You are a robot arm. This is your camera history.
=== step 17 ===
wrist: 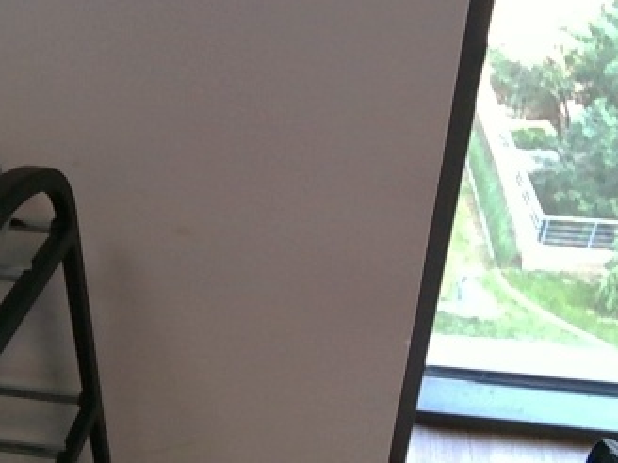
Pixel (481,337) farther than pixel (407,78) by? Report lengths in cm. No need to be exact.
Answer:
60
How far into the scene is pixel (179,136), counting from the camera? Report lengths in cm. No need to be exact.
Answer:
51
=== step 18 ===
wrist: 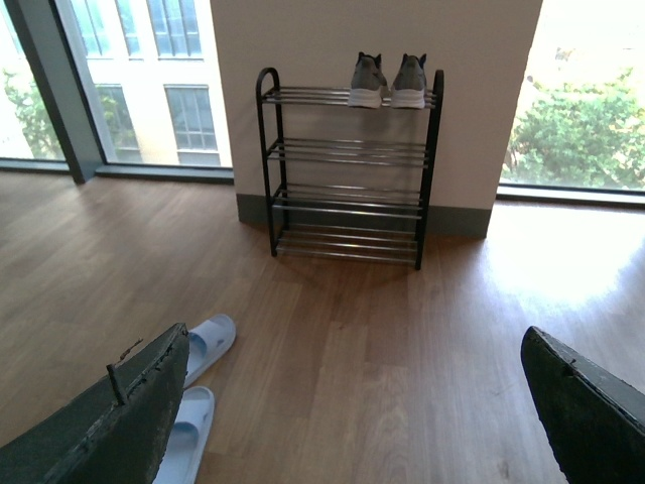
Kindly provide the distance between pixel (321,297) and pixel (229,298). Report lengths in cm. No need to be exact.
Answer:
24
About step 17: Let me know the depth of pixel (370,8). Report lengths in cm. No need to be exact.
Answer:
48
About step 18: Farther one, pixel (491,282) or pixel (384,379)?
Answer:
pixel (491,282)
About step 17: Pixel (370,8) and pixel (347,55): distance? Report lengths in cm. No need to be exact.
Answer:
3
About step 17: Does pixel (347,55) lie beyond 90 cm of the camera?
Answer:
no
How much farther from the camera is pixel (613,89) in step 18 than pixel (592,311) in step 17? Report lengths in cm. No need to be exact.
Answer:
31
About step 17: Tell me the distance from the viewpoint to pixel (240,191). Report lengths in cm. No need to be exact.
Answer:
53
